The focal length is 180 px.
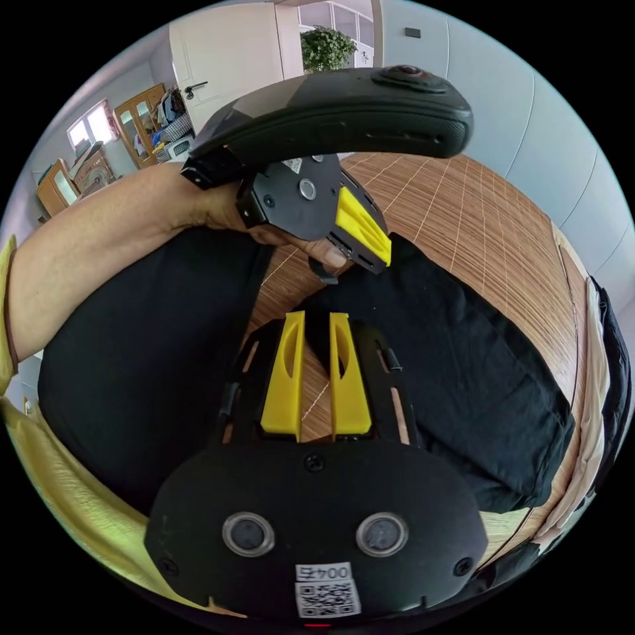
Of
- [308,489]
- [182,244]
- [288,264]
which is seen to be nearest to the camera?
[308,489]

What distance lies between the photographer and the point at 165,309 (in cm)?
13.5

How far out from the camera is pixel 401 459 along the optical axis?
1.72 inches

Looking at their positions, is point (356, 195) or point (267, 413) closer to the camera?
point (267, 413)

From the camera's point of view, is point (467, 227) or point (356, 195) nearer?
point (356, 195)

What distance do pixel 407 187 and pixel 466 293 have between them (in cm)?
28.9

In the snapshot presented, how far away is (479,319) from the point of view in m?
0.187

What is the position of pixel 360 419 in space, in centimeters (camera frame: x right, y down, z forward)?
(1.5, 3.5, 6.1)

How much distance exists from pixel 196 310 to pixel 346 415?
0.580 feet

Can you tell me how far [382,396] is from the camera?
0.226 ft

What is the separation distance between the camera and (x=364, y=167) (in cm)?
35.6

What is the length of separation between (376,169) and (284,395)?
0.520 metres

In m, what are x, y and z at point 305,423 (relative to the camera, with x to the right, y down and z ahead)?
(-0.015, 0.104, 0.176)

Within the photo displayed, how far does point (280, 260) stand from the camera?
0.251m

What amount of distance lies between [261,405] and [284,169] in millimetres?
122

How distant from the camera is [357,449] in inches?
1.87

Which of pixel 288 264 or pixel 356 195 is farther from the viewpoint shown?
pixel 288 264

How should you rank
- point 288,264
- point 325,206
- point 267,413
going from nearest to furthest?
point 267,413 < point 325,206 < point 288,264

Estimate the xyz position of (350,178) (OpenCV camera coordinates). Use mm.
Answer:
(29, -135, 140)

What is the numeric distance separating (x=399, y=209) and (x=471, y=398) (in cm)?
32.4

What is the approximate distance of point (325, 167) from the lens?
0.108m

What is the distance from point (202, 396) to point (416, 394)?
0.226m

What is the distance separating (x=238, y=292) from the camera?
212mm
